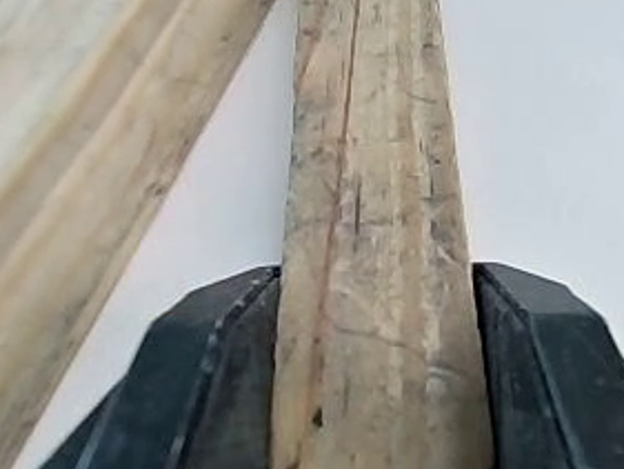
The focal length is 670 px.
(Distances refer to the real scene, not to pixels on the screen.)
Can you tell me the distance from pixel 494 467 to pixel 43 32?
0.103 metres

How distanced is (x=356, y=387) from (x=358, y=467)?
0.011 m

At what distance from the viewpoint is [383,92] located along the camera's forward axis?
119 mm

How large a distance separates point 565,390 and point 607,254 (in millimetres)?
49

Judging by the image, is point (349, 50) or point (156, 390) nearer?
point (156, 390)

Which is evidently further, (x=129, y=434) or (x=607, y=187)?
(x=607, y=187)

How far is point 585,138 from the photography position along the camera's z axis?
0.117m

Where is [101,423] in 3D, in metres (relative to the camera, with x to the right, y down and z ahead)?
(-0.020, 0.018, 0.064)

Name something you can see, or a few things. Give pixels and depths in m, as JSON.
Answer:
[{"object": "crossbar", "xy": [365, 87], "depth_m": 0.121}]

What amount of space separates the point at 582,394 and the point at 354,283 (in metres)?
0.041

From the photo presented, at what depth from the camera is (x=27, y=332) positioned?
10.5 cm

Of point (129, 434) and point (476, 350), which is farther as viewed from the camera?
point (476, 350)

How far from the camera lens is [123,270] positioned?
0.122m

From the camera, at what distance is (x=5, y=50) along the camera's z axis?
0.123 m

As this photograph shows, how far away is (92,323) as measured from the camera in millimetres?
117

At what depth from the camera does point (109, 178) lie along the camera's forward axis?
11.8cm

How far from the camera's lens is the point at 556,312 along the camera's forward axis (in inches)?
2.80

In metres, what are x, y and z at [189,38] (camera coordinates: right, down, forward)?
(-0.023, -0.038, 0.135)
